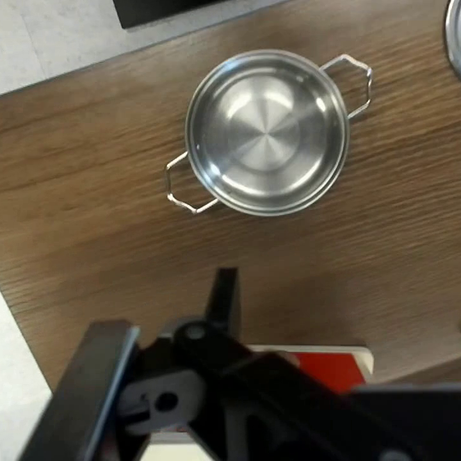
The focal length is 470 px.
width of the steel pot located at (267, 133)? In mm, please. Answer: approx. 100 millimeters
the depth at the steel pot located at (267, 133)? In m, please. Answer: approx. 0.31 meters
